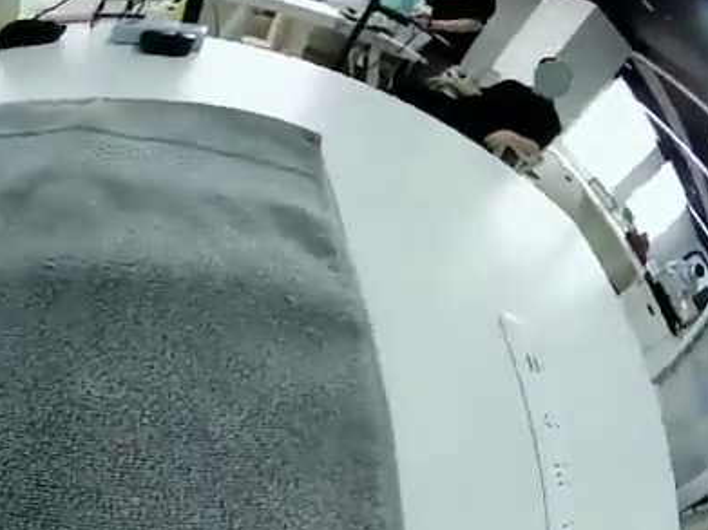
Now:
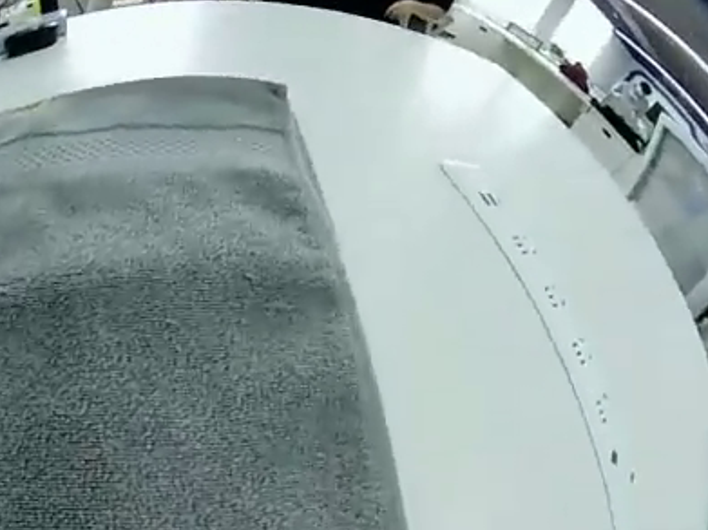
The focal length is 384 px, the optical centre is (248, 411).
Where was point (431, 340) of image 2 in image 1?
[440, 492]
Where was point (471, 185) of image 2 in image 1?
[521, 345]
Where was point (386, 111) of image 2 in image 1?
[467, 244]
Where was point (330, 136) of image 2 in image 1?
[410, 254]
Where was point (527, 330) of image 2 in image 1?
[527, 501]
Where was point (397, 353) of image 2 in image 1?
[405, 497]
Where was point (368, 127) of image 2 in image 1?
[446, 256]
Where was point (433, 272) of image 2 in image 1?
[462, 424]
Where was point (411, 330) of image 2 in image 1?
[425, 477]
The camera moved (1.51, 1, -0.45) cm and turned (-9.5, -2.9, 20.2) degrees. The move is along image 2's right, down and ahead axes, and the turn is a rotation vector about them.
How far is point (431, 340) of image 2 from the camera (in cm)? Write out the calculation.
Match in image 1: (440, 492)
Lens distortion: too large to triangulate
Estimated depth ≈ 15.6 cm
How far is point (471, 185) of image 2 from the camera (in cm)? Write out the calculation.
Match in image 1: (521, 345)
Lens distortion: too large to triangulate
Estimated depth ≈ 20.4 cm
